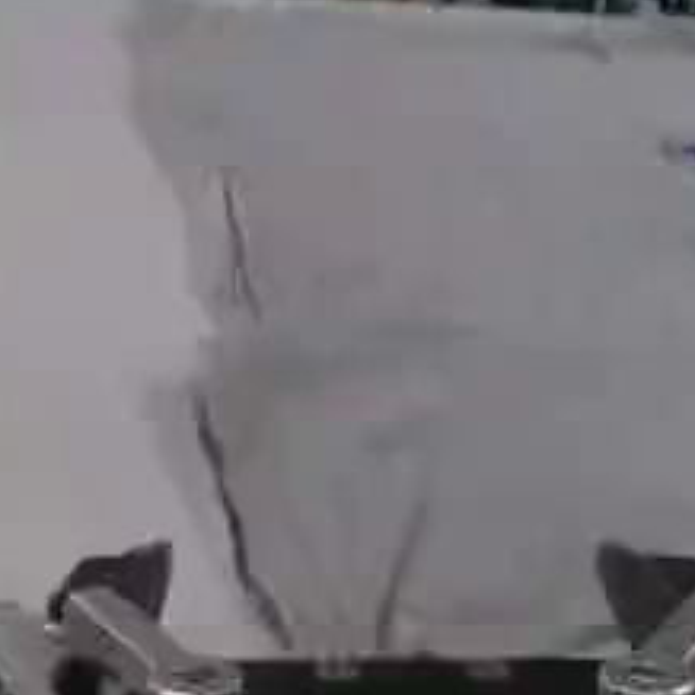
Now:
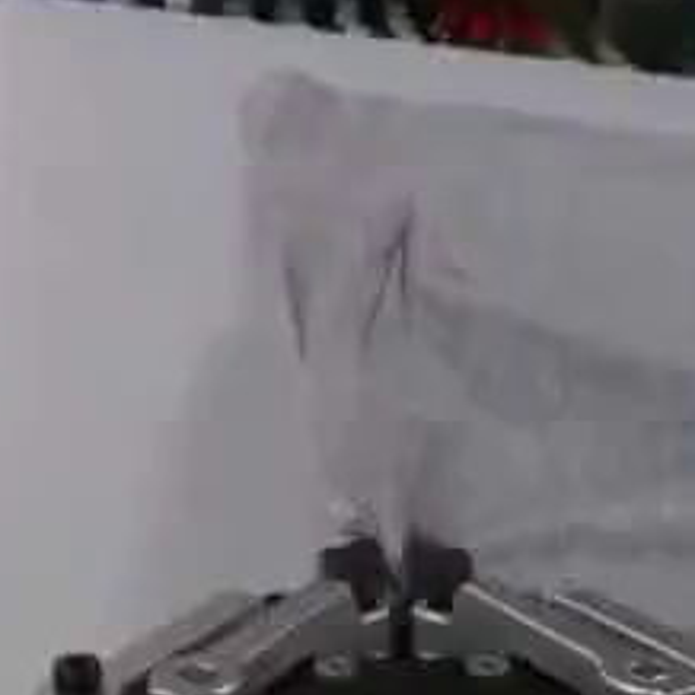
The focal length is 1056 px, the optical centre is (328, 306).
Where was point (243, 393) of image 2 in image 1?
[67, 293]
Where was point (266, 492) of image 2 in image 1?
[80, 360]
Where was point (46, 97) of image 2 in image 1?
out of view
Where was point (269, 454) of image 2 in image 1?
[84, 334]
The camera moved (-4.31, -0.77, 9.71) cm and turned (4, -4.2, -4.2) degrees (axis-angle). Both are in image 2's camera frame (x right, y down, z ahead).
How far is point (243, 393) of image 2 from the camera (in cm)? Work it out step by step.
Match in image 1: (67, 293)
Lens distortion: small
Corrected for the turn = (67, 293) rotated by (-4, 4.2, 4.2) degrees = (147, 350)
Shift in x = 147 - 243 = -96 px
Pixels from centre = 147 - 328 = -181 px
Depth = (focal length · move right - pixels from centre · move ahead) / shift = (1056 · (-4.31) - (-181) · 9.71) / (-96) = (-4551.36 - (-1757.51)) / (-96) = -2793.85 / (-96) = 29.1 cm
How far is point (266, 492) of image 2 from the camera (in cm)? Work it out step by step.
Match in image 1: (80, 360)
Lens distortion: small
Corrected for the turn = (80, 360) rotated by (-4, 4.2, 4.2) degrees = (153, 418)
Shift in x = 153 - 266 = -113 px
Pixels from centre = 153 - 328 = -175 px
Depth = (focal length · move right - pixels from centre · move ahead) / shift = (1056 · (-4.31) - (-175) · 9.71) / (-113) = (-4551.36 - (-1699.25)) / (-113) = -2852.11 / (-113) = 25.2 cm
